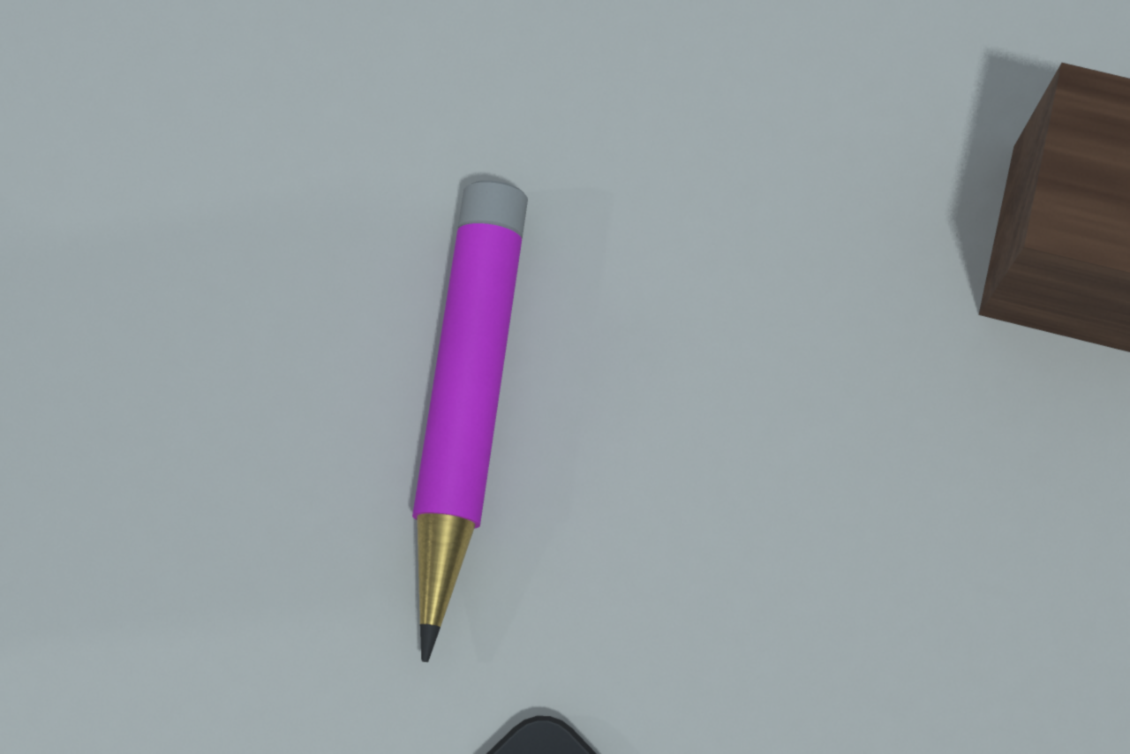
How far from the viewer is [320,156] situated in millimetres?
540

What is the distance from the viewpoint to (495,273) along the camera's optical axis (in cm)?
51.0

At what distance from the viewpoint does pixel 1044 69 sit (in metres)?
0.548

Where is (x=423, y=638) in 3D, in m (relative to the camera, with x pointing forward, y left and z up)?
(0.487, 0.038, -0.069)

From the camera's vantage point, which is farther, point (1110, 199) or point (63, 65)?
point (63, 65)

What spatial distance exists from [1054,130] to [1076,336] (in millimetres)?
68

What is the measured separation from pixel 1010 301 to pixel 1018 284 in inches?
0.51

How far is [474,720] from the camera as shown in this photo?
49.2cm

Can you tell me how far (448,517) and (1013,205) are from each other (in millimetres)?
179

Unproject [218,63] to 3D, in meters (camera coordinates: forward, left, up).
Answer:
(0.549, 0.103, 0.094)

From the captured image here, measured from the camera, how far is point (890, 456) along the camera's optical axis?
51.3 centimetres

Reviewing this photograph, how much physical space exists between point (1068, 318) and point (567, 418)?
142 mm

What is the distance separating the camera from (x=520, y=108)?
21.43 inches

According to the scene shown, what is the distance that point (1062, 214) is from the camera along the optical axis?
47.6 cm

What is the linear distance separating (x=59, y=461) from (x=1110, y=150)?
29.7cm

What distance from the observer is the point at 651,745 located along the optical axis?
490mm

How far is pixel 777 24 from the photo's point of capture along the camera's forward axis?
1.813ft

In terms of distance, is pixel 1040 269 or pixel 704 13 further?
pixel 704 13

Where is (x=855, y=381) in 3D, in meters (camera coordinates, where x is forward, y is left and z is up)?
(0.520, -0.082, -0.001)

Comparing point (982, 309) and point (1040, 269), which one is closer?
point (1040, 269)

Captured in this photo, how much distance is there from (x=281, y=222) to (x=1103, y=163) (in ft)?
0.753
